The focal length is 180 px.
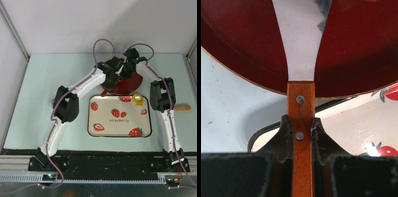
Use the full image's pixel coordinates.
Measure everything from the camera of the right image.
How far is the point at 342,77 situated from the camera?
18.9 cm

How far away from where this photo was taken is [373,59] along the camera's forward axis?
177 millimetres

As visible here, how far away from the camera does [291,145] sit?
89mm

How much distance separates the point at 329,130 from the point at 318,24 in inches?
5.59

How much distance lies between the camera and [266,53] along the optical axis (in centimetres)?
19.0

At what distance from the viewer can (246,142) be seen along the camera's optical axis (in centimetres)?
25.0

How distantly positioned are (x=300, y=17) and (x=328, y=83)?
93 mm

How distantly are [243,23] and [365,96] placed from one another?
14.8 cm

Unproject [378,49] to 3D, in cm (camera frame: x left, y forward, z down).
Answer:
(-7.9, 17.2, -4.9)

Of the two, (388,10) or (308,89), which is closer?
(308,89)

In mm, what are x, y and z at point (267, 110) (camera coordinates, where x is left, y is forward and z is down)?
(39, 222, 15)

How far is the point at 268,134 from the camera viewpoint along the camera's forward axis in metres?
0.22

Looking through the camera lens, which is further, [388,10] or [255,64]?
[255,64]

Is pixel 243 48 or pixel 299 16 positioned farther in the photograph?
pixel 243 48

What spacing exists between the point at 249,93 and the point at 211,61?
2.19 inches

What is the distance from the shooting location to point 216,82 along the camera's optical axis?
216 mm

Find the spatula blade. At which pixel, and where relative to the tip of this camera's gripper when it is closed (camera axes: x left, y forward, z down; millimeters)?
(302, 37), offset (3, -36, -58)

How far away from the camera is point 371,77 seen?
17.8 centimetres
